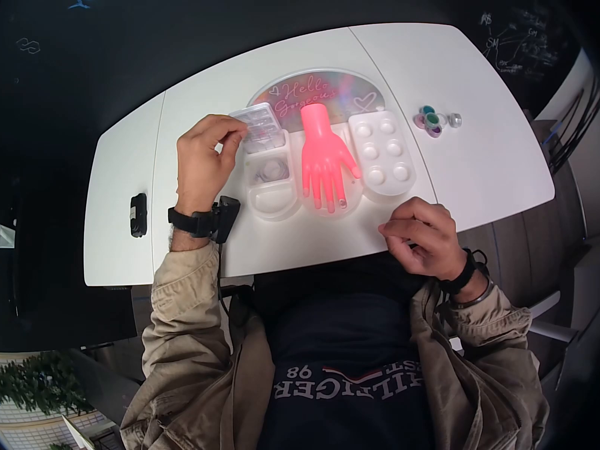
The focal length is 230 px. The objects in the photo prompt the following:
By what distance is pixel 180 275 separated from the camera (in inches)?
11.25

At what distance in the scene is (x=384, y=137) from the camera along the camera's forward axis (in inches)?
13.94

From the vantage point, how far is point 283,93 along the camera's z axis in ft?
0.97

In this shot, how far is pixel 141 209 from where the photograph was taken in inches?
18.49

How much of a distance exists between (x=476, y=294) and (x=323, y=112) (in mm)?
362

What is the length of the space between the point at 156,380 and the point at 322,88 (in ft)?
1.52

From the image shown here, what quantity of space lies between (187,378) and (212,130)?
1.055 feet

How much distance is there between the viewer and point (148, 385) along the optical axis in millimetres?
188

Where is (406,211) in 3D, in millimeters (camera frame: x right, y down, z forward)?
(124, -15, 246)

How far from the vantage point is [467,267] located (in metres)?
0.26

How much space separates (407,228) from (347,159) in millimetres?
153

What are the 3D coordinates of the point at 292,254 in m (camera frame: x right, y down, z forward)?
(-0.013, 0.052, 0.397)

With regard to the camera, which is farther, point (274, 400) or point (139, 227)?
point (139, 227)

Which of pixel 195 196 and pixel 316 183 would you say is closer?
pixel 195 196

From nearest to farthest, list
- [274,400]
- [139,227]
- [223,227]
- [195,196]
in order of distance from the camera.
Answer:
[274,400], [195,196], [223,227], [139,227]

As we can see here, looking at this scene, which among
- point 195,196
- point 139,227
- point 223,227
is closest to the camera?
point 195,196

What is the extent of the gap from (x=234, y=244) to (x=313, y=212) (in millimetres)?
154

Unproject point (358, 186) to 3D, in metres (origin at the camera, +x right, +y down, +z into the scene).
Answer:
(0.096, -0.062, 0.364)

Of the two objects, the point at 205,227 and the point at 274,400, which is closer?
the point at 274,400

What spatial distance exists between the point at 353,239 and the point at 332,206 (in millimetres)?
81

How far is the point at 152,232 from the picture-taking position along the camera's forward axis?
1.534 ft

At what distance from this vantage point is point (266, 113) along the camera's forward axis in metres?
0.33

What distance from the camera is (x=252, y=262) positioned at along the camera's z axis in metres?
0.40
